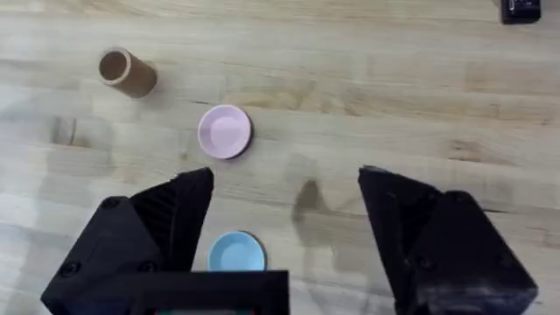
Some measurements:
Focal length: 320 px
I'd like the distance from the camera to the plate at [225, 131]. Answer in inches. ~18.3 in
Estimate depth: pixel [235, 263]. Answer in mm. ~435 mm
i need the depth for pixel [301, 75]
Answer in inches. ~18.2 in
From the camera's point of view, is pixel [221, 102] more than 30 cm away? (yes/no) Yes
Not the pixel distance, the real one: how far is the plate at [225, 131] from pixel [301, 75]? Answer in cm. ~13.7 cm
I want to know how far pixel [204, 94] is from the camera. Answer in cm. ~48.6 cm
